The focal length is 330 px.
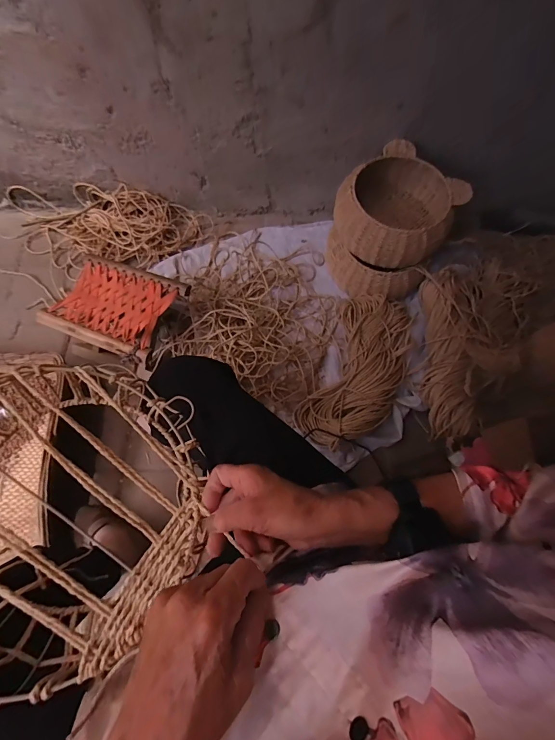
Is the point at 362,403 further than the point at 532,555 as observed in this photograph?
Yes

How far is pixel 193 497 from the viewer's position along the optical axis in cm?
33.6

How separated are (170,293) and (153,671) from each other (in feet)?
2.45

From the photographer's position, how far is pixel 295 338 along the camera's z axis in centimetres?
100.2

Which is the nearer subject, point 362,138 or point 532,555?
point 532,555

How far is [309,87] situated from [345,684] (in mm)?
1112

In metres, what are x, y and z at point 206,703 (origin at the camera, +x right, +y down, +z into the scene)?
(-0.041, 0.193, 0.192)

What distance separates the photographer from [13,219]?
113.6 centimetres

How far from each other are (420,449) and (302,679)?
0.76 metres

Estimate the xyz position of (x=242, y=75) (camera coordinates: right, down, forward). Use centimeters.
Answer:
(-8.3, -70.1, 79.0)

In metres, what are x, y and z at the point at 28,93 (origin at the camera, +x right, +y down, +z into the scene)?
(-0.607, -0.674, 0.808)

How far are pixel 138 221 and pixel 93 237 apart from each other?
149mm

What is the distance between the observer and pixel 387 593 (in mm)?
247

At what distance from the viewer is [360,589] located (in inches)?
10.09

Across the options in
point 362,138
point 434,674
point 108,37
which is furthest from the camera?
point 362,138

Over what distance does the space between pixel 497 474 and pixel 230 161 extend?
3.419ft

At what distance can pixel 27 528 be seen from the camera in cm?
75.9

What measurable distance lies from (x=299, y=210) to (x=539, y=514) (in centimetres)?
115.0

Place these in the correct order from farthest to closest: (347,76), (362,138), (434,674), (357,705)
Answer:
(362,138) → (347,76) → (357,705) → (434,674)

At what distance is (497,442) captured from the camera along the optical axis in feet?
1.79

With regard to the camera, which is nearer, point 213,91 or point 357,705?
point 357,705

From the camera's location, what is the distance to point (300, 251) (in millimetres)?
1130

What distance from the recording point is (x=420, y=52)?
78.9 cm
